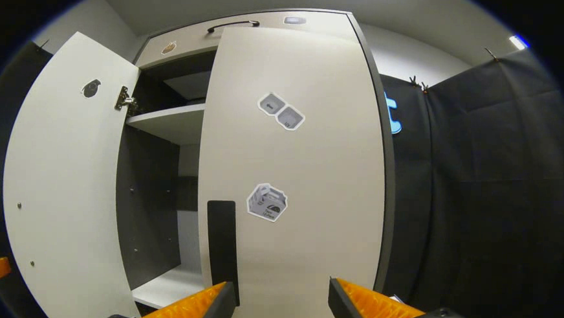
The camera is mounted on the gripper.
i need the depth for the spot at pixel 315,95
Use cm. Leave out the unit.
27.4
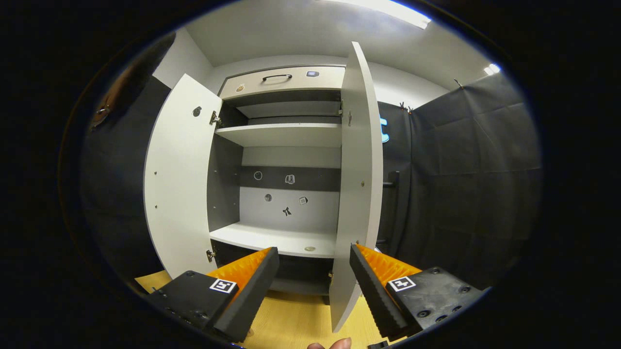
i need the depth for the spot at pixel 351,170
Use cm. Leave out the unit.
29.9
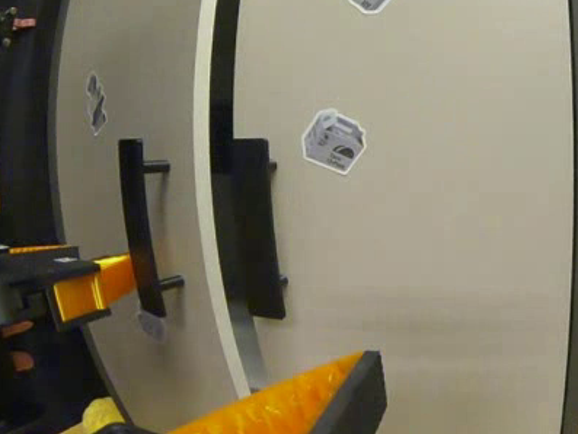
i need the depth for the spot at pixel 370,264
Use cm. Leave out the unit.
32.0
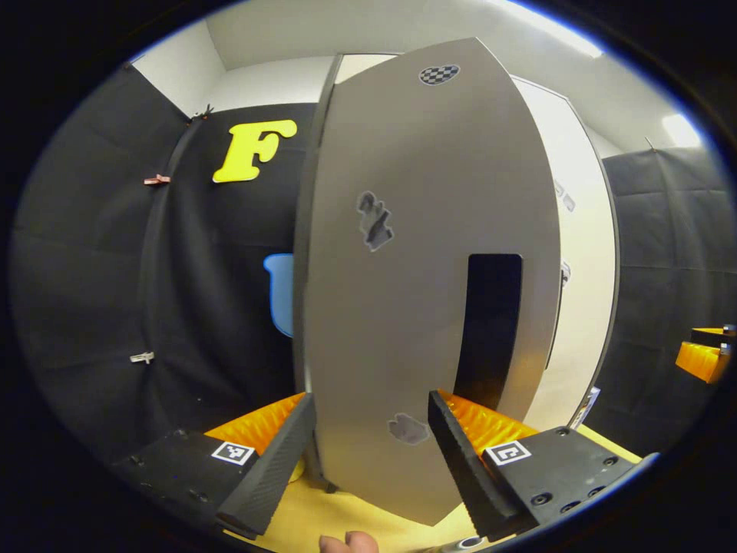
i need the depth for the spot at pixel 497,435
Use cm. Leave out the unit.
7.8
